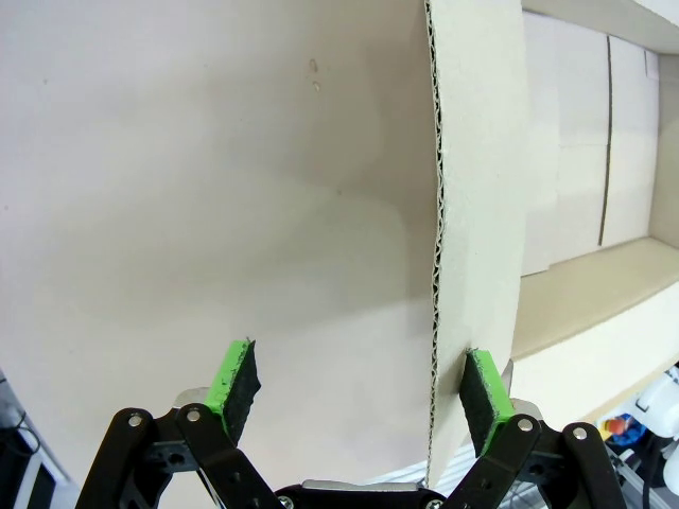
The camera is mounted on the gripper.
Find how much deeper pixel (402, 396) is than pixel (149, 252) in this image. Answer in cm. 11.2 cm.
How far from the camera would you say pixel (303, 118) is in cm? 25.1 cm.
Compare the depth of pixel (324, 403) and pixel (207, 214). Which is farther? Pixel (324, 403).
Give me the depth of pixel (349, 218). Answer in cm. 28.6 cm.
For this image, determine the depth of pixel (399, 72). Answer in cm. 25.5 cm.
